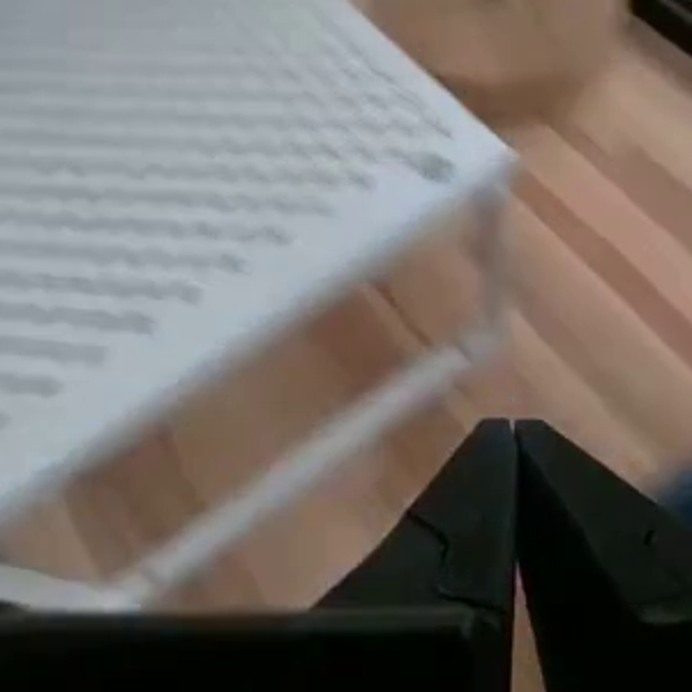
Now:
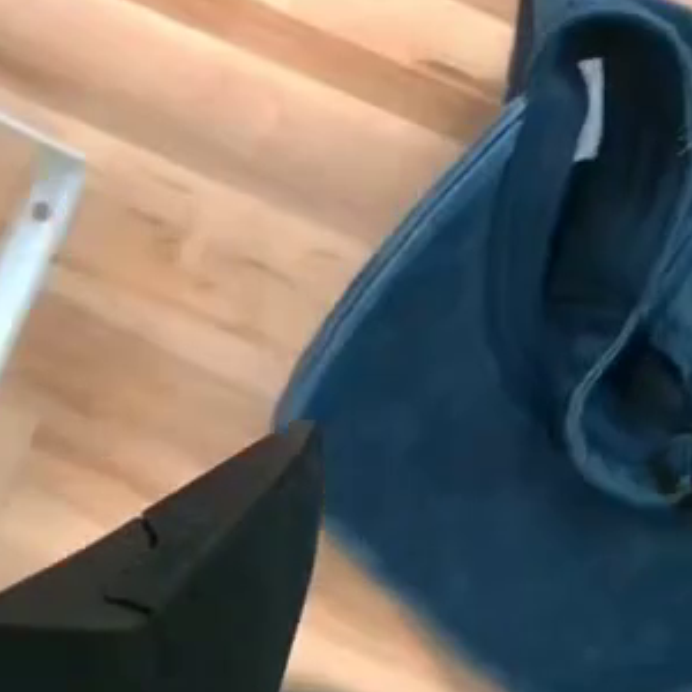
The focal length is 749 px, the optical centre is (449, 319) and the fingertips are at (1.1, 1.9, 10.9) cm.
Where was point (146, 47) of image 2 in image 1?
[578, 289]
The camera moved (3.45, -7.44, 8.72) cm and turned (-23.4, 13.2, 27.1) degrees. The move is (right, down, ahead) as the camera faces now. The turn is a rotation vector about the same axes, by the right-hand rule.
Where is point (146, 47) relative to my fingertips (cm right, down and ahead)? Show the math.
In image 1: (578, 289)
Lens distortion: small
With the camera's turn undone = (578, 289) rotated by (23.4, -13.2, -27.1) degrees = (304, -50)
Parallax in x = 304 - 146 = 158 px
Pixels from centre = 304 - 449 = -145 px
Depth = (focal length * move right - pixels from centre * move ahead) / parallax = (749 * 3.45 - (-145) * 8.72) / 158 = (2584.05 - (-1264.4)) / 158 = 3848.45 / 158 = 24.4 cm
Right of the camera = (x - centre x) * depth / focal length = (146 - 449) * 24.4 / 749 = -9.9 cm
Down from the camera = (y - centre y) * depth / focal length = (47 - 319) * 24.4 / 749 = -8.9 cm
From the fingertips = (right, down, depth) - fingertips = (-9.9, -8.9, 24.4) - (1.1, 1.9, 10.9) = (-11.0, -10.8, 13.5) cm
Would the fingertips close on that exact spot? no
